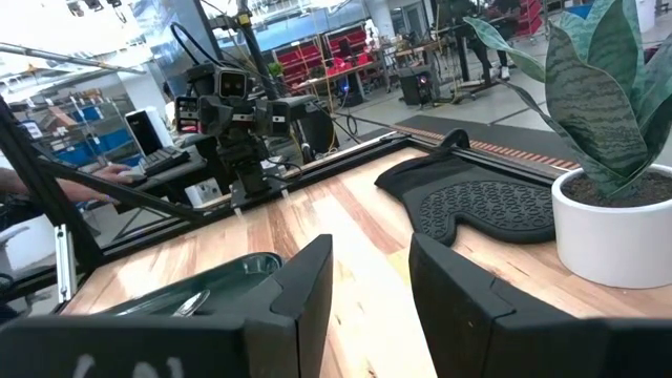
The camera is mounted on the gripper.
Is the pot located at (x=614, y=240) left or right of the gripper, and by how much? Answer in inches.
8.3 in to the right.
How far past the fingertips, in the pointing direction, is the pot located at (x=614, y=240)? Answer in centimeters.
14.3 cm.
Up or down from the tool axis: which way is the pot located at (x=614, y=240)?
Down.
